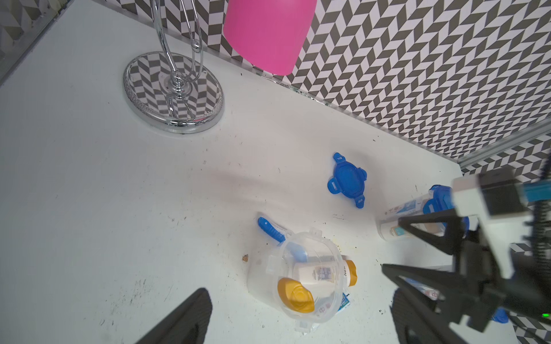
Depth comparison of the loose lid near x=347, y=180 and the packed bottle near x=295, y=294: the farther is the loose lid.
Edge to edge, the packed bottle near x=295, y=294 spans 2.5 cm.
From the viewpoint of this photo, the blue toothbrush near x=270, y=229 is 32.8 cm away.
